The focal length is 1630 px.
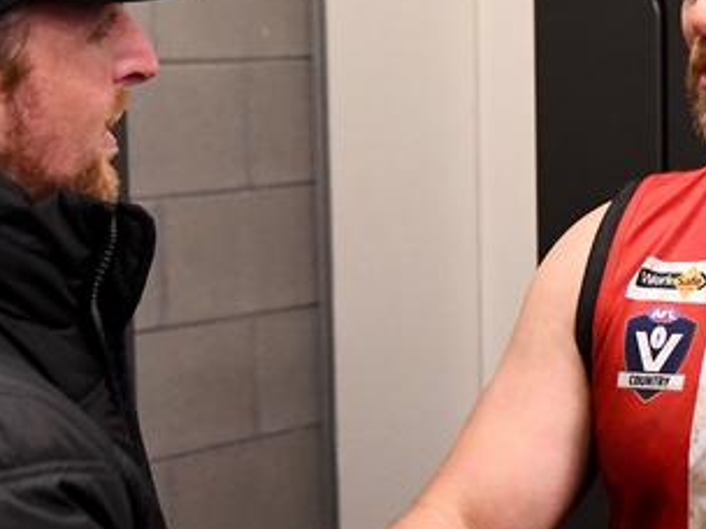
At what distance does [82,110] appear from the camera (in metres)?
1.24

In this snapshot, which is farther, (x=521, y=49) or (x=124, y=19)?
(x=521, y=49)

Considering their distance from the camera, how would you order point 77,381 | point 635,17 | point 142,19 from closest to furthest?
point 77,381 < point 635,17 < point 142,19

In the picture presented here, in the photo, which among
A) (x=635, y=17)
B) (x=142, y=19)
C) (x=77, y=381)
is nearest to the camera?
(x=77, y=381)

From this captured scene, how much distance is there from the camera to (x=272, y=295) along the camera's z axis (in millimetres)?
2946

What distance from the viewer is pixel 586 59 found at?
2.22 meters

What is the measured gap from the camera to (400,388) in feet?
9.84

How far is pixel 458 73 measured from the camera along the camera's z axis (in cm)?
291

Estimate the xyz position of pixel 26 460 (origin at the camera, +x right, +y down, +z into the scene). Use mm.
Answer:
(-196, 118, 984)

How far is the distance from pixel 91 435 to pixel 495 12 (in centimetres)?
189

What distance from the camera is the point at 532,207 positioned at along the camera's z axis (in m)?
2.79

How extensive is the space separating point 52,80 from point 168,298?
1.60m

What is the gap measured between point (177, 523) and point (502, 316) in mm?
673

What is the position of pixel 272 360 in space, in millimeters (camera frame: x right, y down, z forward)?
(-145, 175, 2966)

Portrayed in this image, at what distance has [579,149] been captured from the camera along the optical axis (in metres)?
2.24

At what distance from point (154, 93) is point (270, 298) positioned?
1.47ft

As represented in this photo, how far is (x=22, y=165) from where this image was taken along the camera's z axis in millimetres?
1225

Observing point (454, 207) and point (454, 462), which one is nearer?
point (454, 462)

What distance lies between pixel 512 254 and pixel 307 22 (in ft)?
1.82

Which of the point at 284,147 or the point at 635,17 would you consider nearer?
the point at 635,17

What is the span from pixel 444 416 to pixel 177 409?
505 millimetres

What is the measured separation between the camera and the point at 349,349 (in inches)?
119

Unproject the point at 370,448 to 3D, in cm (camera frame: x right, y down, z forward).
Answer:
(3, 34, 303)
